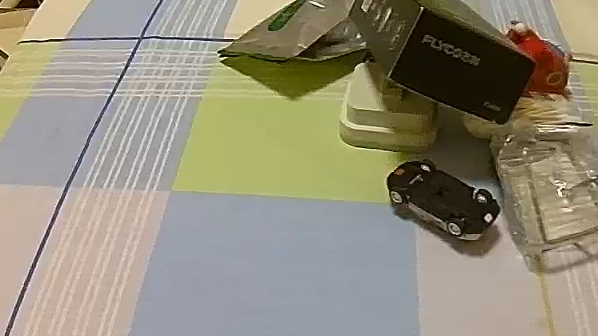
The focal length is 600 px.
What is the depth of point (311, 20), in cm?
42.1
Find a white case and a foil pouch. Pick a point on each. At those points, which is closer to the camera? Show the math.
White case: at (387, 118), depth ≈ 37.5 cm
Foil pouch: at (300, 26), depth ≈ 41.8 cm
Compare the depths: 37.5 < 41.8
Closer to the camera: white case
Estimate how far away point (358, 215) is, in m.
0.349
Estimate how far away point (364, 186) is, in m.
0.365
